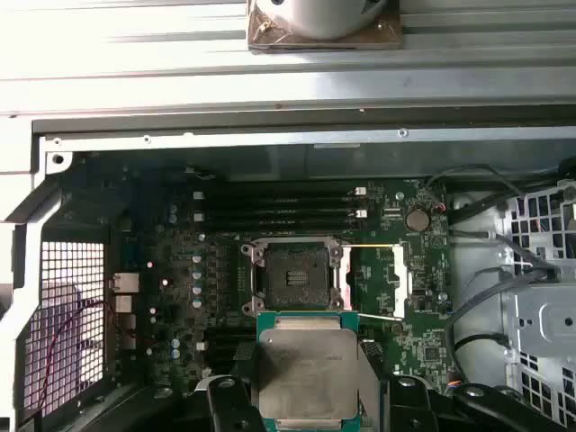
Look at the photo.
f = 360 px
Query: Judge whether the surface at (561, 293) lies more than 50 cm away from the camera.
Result: No.
Query: From the surface at (317, 91), how far is the surface at (151, 258) in centimetres? Leave out the unit.
Result: 23.6
Query: Estimate how far the surface at (561, 293) lies from the cpu cover at (400, 280) in the physical scene. In centimetres, please. Leave out the unit.
Result: 12.0
Query: Where along the depth axis is the cpu cover at (400, 280), counting from the camera in centimetres? Leave out the unit.
Result: 33.0
Query: I need to know which of the surface at (407, 53) and the surface at (394, 116) is farther from the camera.
Result: surface at (407, 53)
